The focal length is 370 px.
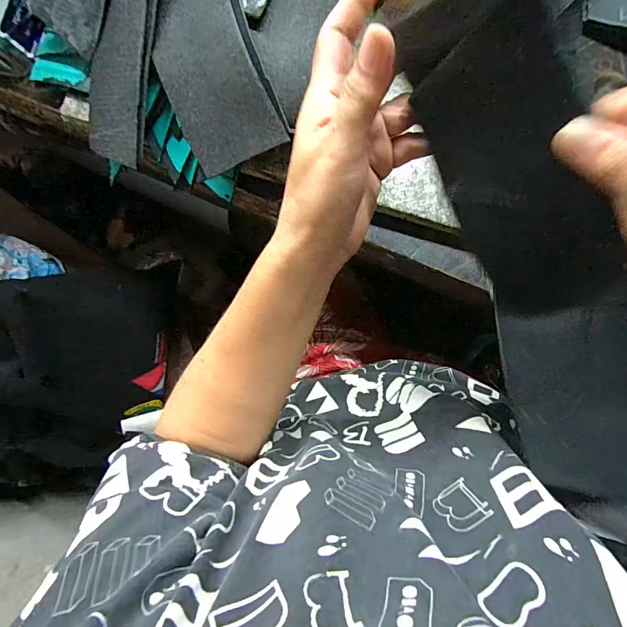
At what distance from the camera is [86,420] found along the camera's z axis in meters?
0.48

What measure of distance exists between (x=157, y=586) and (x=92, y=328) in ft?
1.25

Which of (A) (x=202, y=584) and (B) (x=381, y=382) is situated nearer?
(A) (x=202, y=584)

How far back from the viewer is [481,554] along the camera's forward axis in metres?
0.21

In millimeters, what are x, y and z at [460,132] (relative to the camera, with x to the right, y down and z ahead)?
(78, -95, 185)

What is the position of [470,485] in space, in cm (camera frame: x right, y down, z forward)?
(11.0, 11.9, 25.6)

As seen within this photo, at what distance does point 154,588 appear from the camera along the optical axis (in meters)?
0.18

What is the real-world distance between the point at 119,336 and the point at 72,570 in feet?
1.19

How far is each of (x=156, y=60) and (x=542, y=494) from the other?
16.09 inches

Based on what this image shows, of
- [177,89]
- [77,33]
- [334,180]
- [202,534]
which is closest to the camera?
[334,180]

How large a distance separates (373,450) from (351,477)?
2.84 inches

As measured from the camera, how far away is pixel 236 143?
285mm

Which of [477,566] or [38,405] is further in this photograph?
[38,405]

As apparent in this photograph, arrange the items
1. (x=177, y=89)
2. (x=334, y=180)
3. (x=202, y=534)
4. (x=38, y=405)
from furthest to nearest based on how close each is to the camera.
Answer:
1. (x=38, y=405)
2. (x=177, y=89)
3. (x=202, y=534)
4. (x=334, y=180)

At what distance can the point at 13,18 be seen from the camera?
35.1 cm

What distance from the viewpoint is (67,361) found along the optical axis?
46.6 centimetres

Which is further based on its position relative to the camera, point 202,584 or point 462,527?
point 462,527

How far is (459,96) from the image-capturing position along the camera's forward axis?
175 mm

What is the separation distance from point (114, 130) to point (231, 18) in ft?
0.45

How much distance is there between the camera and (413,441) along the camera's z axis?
312 millimetres

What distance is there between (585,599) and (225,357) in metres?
0.23

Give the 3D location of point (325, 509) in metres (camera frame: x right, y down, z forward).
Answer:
(0.008, 0.110, 0.215)

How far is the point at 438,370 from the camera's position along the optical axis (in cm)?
41.0
